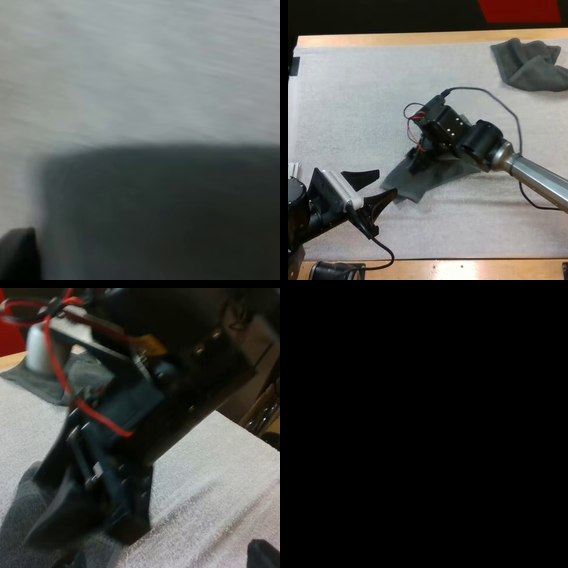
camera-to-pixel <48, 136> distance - 32.0cm
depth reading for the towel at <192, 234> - 29.8cm
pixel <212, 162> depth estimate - 30.1cm
